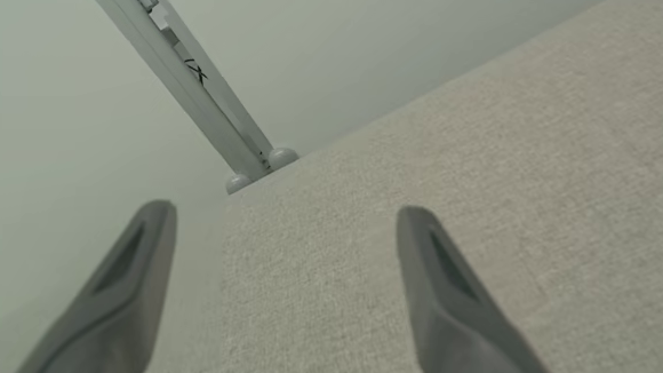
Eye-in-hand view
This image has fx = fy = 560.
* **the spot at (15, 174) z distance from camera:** 75 centimetres
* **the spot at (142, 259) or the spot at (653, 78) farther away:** The spot at (653, 78)
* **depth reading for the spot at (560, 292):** 22 centimetres
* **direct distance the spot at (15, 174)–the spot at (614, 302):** 77 centimetres
